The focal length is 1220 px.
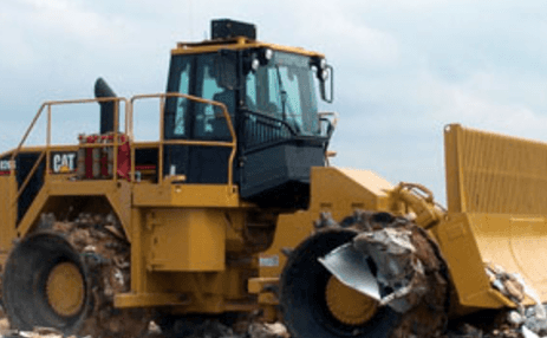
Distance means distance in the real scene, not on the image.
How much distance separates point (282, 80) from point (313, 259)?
3.04 meters

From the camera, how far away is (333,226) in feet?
41.1

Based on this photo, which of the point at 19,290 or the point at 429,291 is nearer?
the point at 429,291

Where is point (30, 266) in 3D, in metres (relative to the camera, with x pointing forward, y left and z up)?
(14.83, 2.94, -1.18)

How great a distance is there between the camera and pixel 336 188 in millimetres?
13279

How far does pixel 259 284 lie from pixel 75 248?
7.81ft

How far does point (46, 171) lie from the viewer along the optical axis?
50.7 ft

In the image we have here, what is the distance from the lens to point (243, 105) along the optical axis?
569 inches

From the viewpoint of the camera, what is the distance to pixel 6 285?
1483 centimetres

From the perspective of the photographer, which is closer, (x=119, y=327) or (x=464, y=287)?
(x=464, y=287)

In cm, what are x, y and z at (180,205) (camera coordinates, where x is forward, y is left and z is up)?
(1381, 105, -41)

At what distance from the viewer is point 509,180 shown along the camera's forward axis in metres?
13.8

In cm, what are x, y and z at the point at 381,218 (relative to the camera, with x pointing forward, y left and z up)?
(1229, -108, -49)

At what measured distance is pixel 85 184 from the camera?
584 inches

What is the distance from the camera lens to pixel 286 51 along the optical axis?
49.4 ft

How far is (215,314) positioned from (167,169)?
201cm

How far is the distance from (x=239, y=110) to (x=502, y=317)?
155 inches

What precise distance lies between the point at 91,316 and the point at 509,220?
4818 millimetres

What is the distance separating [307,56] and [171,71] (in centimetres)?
171

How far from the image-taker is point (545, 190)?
1458cm
